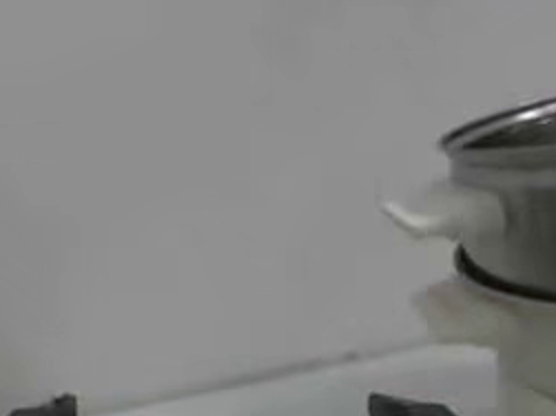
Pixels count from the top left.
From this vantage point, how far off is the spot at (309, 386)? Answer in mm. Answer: 686 mm
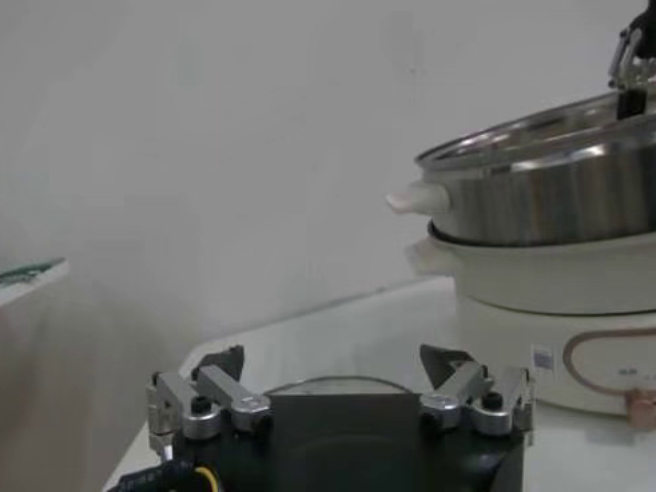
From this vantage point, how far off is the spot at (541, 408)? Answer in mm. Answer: 370 mm
